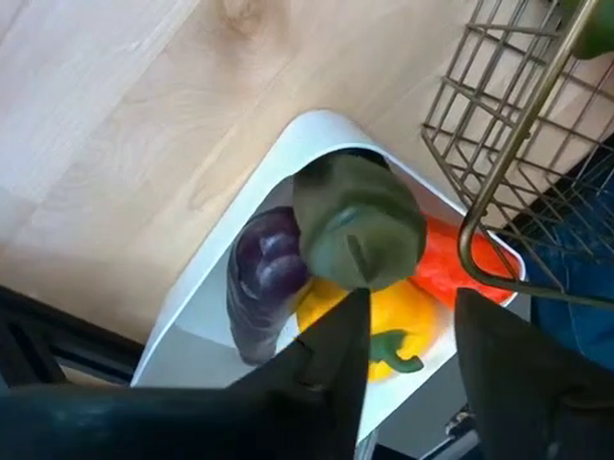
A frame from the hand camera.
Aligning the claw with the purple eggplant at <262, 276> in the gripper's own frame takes 6 centimetres to the left and 3 centimetres down.
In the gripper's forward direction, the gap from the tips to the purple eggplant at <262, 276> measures 7 centimetres.
